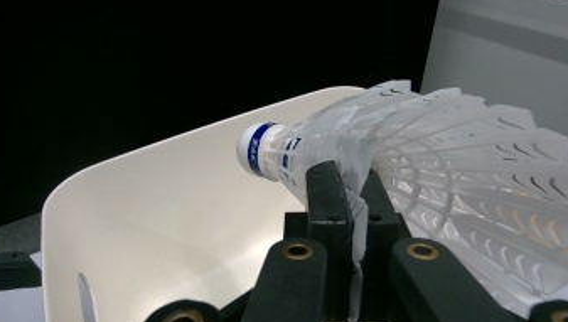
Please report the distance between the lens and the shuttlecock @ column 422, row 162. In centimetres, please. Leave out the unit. 13.5
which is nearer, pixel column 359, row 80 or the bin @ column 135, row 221 bin @ column 135, row 221
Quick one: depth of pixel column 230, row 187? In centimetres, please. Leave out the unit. 32.7
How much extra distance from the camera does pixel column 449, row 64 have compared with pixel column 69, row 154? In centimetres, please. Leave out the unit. 55.5
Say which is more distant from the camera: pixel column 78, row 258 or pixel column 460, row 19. pixel column 460, row 19
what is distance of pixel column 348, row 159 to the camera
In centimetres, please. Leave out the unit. 9.6
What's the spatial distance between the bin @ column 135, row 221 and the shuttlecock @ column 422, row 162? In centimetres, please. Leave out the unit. 23.4
